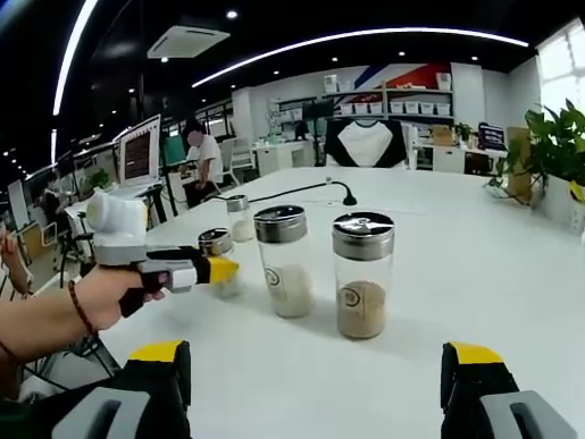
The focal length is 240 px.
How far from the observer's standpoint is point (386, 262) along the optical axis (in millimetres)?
187

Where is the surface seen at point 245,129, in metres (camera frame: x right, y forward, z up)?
(-1.220, 5.787, 2.305)

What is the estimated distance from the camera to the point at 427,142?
266.3cm

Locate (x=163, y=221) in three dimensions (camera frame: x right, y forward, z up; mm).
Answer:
(-561, 930, -1)

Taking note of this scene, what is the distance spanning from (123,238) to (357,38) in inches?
205.45

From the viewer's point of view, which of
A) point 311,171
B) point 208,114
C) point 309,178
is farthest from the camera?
point 208,114

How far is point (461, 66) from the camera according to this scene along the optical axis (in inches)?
126.59

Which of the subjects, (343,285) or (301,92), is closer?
(343,285)

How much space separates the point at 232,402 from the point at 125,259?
0.17m

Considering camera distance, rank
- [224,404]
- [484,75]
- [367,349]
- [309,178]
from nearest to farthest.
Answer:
[224,404], [367,349], [309,178], [484,75]

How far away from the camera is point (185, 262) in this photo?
0.820 ft

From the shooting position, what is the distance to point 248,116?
567.7cm

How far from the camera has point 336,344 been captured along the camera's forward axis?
0.22m

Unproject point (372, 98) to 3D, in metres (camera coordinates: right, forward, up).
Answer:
(1.656, 4.543, 2.690)

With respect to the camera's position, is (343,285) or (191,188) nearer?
(343,285)

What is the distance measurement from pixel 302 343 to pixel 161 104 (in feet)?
7.11

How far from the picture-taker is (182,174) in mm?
2309

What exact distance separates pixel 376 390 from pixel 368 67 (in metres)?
5.86

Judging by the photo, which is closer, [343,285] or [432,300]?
[343,285]

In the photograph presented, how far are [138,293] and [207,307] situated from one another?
108mm

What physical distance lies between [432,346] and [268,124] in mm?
6260

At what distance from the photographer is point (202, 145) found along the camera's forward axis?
233.8 cm

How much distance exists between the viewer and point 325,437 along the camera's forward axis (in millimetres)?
124
